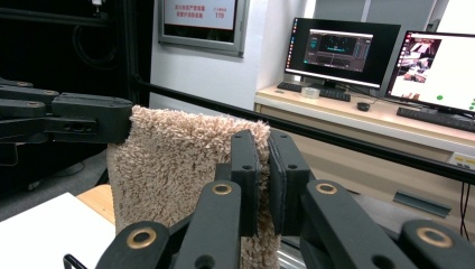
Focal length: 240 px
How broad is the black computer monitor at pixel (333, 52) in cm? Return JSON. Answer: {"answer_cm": 35.0}
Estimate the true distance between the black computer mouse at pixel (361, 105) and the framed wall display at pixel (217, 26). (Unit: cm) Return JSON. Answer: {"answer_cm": 88.2}
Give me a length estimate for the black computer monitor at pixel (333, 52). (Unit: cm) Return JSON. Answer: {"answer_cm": 58.6}
